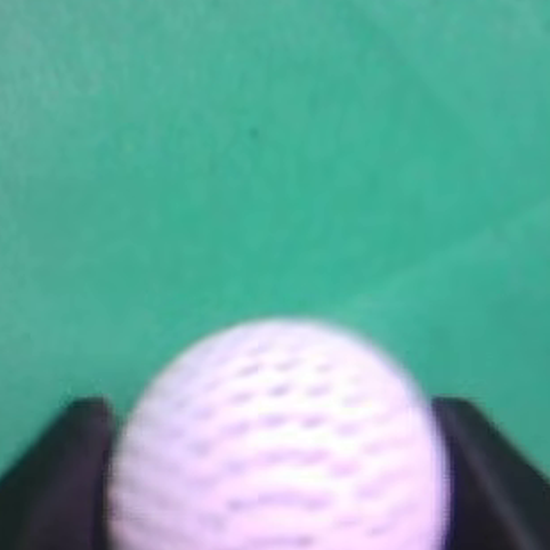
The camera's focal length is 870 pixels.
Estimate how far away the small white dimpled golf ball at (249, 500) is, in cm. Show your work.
Physical size ≈ 3.9 cm
Edges: (109, 500), (449, 500)
Apparent size = 449 − 109 = 340 px
Depth = focal length × physical size ÷ apparent size = 870 × 3.9 ÷ 340 = 10.0 cm
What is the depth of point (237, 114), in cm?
12.5
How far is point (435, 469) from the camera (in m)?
0.102
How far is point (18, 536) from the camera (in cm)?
8.2
